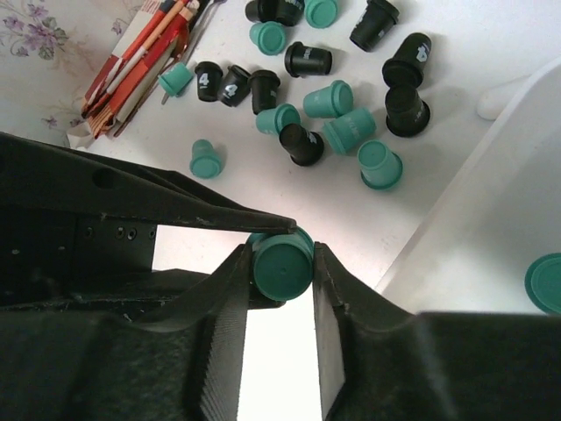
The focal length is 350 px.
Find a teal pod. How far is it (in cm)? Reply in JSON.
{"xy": [283, 258], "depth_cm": 14.2}
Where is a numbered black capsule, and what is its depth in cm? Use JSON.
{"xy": [209, 72], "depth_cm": 43.3}
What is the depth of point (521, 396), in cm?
2.9
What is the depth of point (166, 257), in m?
0.42
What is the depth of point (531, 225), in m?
0.24
